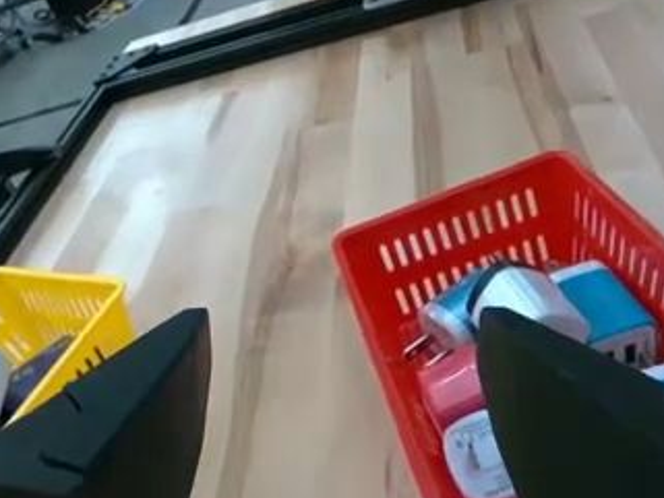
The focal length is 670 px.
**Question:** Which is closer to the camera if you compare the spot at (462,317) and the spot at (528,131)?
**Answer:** The spot at (462,317).

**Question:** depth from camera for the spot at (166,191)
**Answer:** 0.501m.

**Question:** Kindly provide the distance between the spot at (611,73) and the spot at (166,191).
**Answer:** 0.319m.

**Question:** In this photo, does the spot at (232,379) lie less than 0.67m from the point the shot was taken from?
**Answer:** Yes.

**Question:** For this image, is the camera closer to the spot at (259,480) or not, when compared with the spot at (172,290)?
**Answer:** Yes.

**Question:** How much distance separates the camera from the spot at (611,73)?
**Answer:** 0.437m.

